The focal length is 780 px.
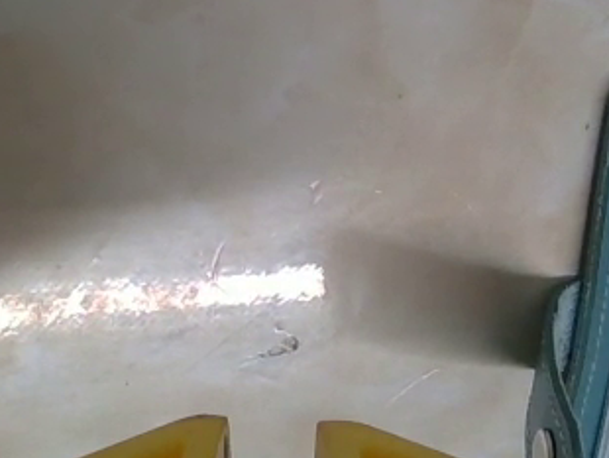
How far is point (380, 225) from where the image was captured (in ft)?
0.462

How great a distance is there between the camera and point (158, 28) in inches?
4.38

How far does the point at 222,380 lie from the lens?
0.140 metres

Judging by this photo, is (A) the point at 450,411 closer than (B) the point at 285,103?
No

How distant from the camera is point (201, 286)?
0.131 m

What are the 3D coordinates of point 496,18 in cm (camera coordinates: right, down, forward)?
(3.3, -3.7, 13.4)

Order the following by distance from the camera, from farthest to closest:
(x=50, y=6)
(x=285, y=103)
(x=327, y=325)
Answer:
(x=327, y=325) > (x=285, y=103) > (x=50, y=6)

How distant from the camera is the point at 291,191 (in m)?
0.131

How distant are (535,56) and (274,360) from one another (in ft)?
0.239

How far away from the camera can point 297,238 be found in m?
0.135

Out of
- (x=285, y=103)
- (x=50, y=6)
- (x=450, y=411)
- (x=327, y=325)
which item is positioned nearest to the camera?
(x=50, y=6)

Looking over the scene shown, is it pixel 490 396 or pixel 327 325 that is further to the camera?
pixel 490 396

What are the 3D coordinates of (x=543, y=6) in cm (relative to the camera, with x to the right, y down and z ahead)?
(4.3, -4.0, 13.7)

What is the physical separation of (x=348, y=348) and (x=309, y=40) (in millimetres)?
59

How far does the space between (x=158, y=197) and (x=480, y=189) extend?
62 millimetres

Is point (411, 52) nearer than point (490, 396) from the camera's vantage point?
Yes

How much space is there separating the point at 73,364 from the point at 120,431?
17mm

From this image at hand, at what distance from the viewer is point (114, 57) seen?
110 millimetres

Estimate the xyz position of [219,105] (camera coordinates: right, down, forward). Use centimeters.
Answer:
(-1.3, -1.9, 12.0)

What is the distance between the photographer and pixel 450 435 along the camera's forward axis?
0.555ft

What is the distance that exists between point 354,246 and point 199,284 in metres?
0.029

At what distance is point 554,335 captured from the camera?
0.162 metres

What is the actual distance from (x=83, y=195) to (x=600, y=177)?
101mm
